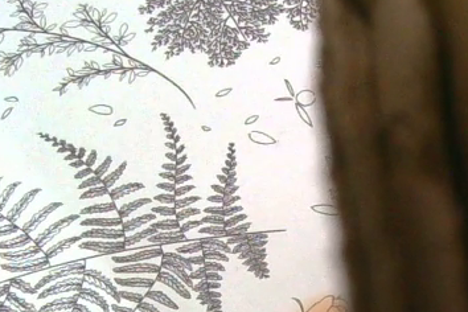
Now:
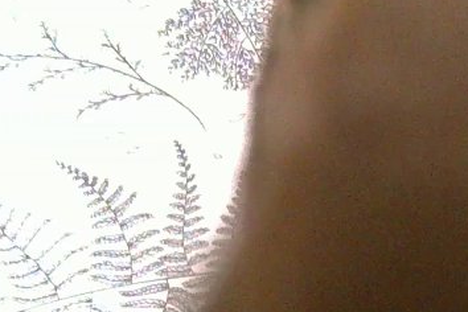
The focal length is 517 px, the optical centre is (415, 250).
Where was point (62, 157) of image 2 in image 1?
[46, 130]
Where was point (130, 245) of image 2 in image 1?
[121, 213]
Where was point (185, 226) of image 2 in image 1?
[176, 195]
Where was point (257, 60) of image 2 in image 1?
[241, 37]
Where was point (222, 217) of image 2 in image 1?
[213, 186]
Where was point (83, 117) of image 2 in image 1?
[66, 90]
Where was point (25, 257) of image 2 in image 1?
[13, 226]
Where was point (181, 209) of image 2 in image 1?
[172, 179]
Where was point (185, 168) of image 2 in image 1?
[174, 140]
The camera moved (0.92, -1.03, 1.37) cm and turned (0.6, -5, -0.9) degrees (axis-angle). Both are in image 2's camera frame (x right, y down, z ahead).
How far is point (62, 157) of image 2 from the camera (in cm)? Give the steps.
In image 1: (46, 130)
Lens distortion: too large to triangulate
Estimated depth ≈ 17.7 cm
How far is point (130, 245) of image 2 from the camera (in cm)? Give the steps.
In image 1: (121, 213)
Lens distortion: small
With the camera's turn undone = (121, 213) rotated by (-0.6, 5, 0.9) degrees = (179, 216)
Shift in x = 179 - 130 = 49 px
Pixels from centre = 179 - 415 = -236 px
Depth = (focal length × move right - pixels from centre × move ahead) / shift = (517 × 0.92 - (-236) × 1.37) / 49 = (475.64 - (-323.32)) / 49 = 798.96 / 49 = 16.3 cm
